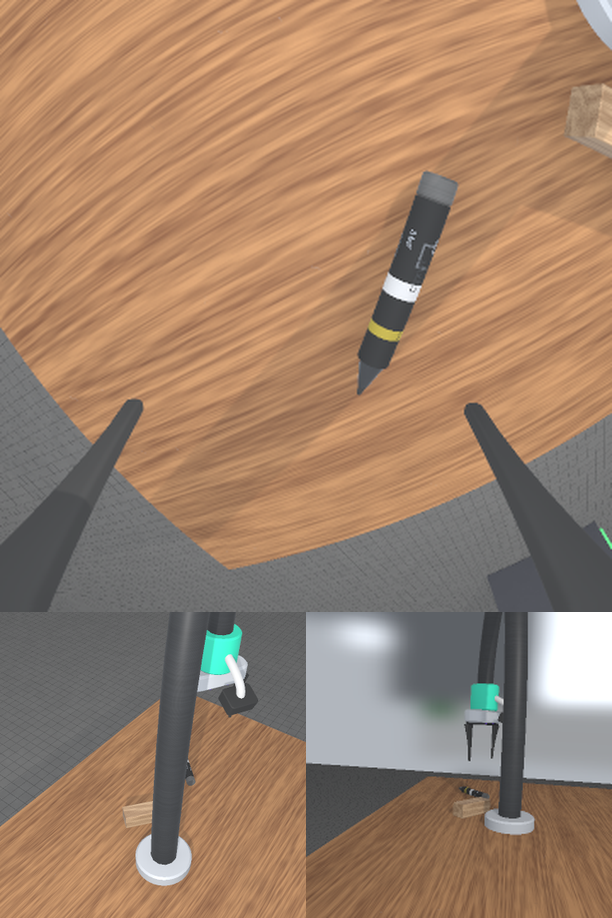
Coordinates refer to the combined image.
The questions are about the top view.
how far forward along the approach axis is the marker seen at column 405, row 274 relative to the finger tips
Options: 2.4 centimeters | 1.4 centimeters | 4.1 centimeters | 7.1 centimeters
7.1 centimeters
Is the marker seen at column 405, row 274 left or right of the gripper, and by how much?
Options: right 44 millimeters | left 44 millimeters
right 44 millimeters
